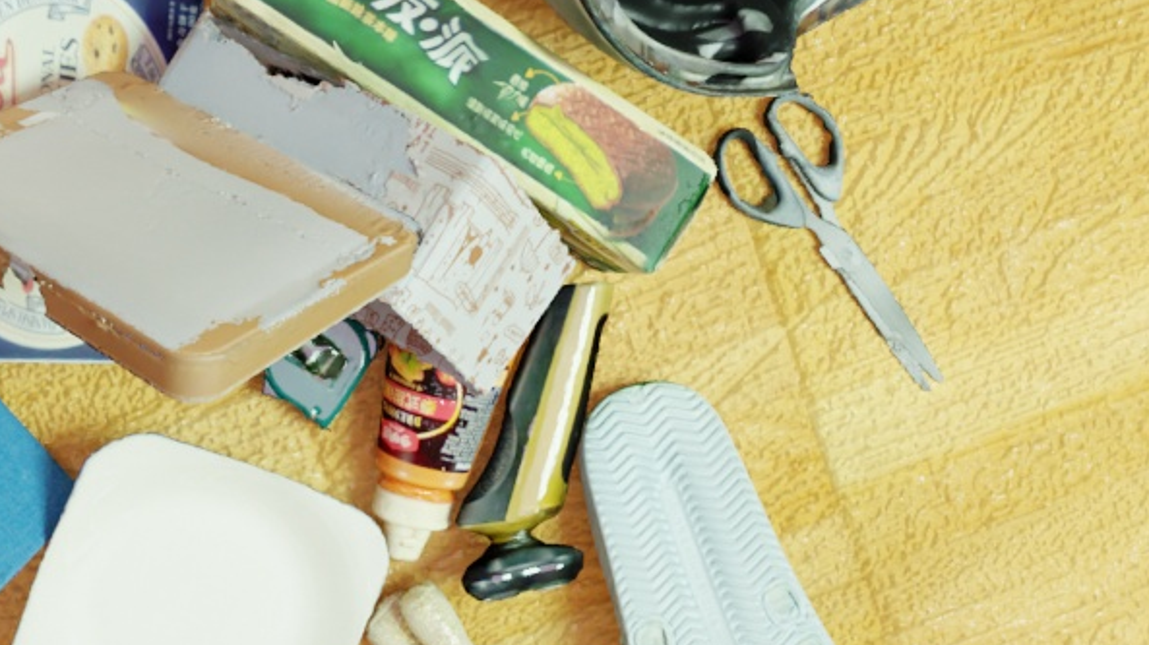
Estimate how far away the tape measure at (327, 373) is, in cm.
88.8
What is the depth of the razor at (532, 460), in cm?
87.5
